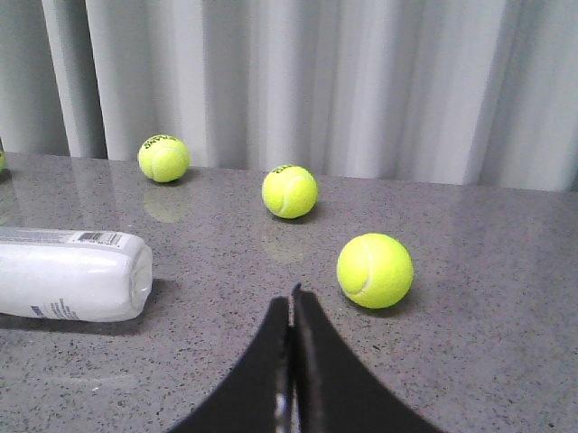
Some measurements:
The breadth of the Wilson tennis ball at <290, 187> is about 67 millimeters.
